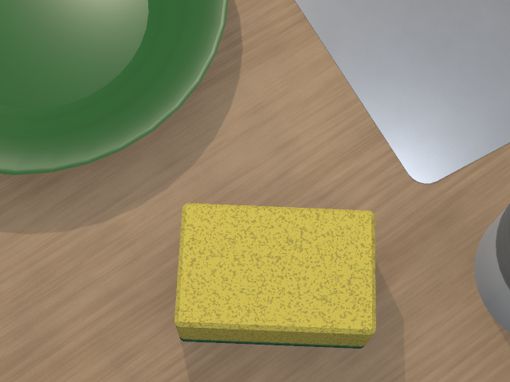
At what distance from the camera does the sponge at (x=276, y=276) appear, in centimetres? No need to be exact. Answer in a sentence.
From the viewpoint of this photo, the sponge at (x=276, y=276) is 41 centimetres away.

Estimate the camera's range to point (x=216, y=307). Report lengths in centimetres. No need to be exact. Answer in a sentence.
Seen from the camera, point (x=216, y=307) lies at a depth of 40 centimetres.

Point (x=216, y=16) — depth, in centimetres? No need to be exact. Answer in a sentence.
The estimated depth of point (x=216, y=16) from the camera is 48 centimetres.

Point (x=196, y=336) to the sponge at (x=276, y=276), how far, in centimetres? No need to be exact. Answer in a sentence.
The 3D distance between point (x=196, y=336) and the sponge at (x=276, y=276) comes to 5 centimetres.

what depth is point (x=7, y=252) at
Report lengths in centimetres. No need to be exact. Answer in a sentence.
The depth of point (x=7, y=252) is 45 centimetres.

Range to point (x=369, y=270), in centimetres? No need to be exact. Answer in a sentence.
The camera sees point (x=369, y=270) at a depth of 41 centimetres.

